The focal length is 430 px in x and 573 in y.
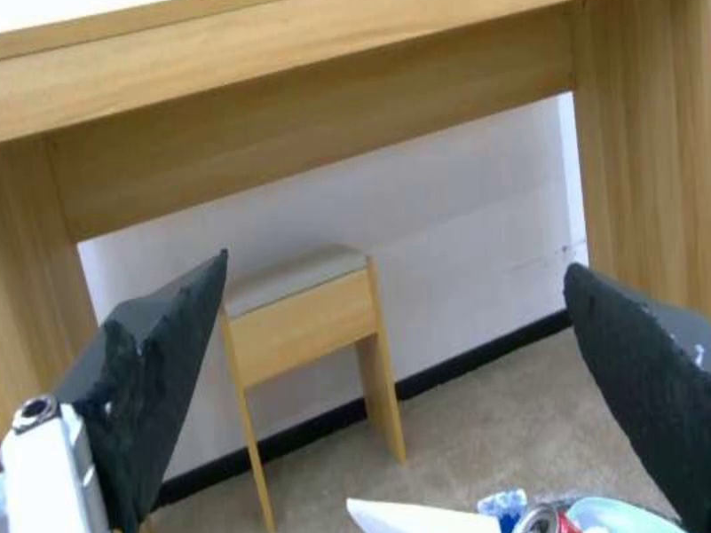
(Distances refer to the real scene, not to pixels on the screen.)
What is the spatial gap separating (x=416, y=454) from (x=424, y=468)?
0.05 metres

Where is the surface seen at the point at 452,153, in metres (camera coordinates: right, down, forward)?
(0.277, -0.243, 1.248)

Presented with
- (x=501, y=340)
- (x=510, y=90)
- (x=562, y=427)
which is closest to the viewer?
(x=562, y=427)

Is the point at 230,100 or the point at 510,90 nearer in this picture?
the point at 230,100

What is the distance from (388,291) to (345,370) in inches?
8.18

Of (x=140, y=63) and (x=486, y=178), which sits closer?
(x=140, y=63)

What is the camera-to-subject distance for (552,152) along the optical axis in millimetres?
1332

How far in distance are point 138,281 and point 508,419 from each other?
945mm

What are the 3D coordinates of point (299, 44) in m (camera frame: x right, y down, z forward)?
(-0.092, -0.274, 0.720)

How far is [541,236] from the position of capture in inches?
53.35

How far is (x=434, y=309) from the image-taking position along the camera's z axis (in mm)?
1292

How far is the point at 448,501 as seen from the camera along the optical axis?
895 millimetres

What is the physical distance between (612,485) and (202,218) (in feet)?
3.28

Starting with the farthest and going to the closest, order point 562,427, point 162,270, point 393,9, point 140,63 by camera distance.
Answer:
point 162,270
point 562,427
point 393,9
point 140,63

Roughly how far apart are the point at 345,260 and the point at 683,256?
0.80m

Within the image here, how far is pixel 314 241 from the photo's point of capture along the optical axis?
1175mm

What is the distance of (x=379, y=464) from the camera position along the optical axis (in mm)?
1052

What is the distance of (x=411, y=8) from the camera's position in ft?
2.50

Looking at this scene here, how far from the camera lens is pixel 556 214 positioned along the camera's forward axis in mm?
1361

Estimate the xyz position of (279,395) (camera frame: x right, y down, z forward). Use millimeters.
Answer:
(-209, 264, 1190)

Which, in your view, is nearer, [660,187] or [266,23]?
[266,23]

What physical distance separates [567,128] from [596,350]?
137.7cm

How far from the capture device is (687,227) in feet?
3.23
